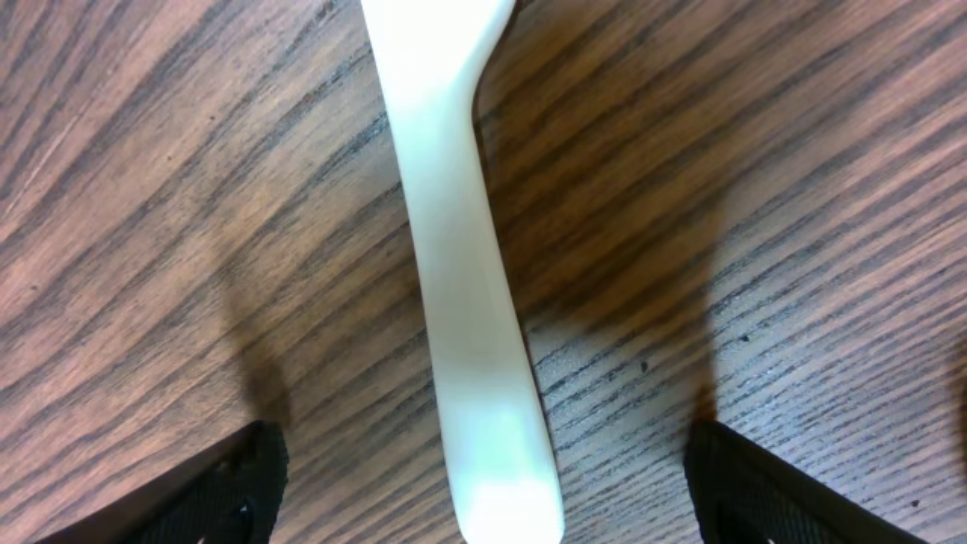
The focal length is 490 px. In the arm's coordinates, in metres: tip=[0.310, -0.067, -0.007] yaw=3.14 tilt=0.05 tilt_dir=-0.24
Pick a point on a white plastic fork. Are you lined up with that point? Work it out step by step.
White plastic fork: pixel (434, 37)
Going straight down, the gripper lands at: (478, 439)
Gap right in the picture ~ -0.007 m
Gap up in the picture ~ 0.072 m
Picture right, in the arm's axes = (cos(yaw), sin(yaw)) = (cos(3.14), sin(3.14)) = (-1.000, 0.002)
Picture up, in the arm's axes = (-sin(yaw), cos(yaw)) = (-0.002, -1.000)
Move = gap right * picture right + gap up * picture up = -0.007 * (-1.000, 0.002) + 0.072 * (-0.002, -1.000) = (0.007, -0.072) m
Goal = tip + move = (0.310, -0.067) + (0.007, -0.072) = (0.317, -0.139) m
Distance to move = sqrt(0.007**2 + (-0.072)**2) = 0.072 m
Lined up (within 0.02 m)? 0.072 >= 0.02, so no
